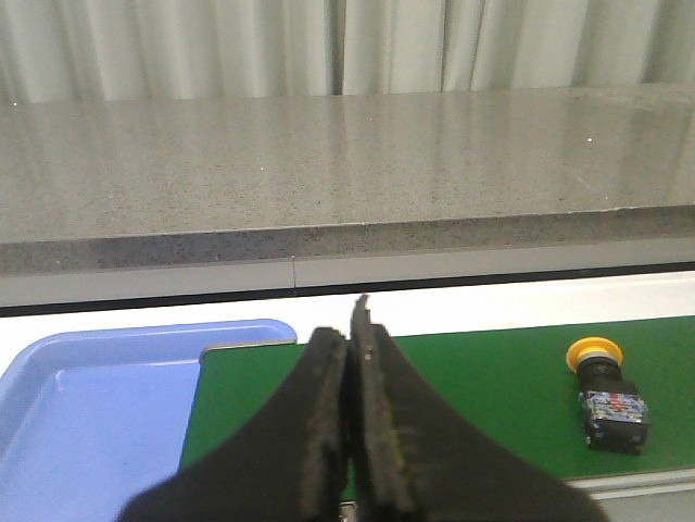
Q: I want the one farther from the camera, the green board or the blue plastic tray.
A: The blue plastic tray.
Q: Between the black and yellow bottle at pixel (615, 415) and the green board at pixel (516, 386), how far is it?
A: Approx. 7.1 centimeters.
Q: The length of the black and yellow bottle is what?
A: Approx. 8.9 centimeters.
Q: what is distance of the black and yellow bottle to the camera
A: Approx. 35.0 centimeters.
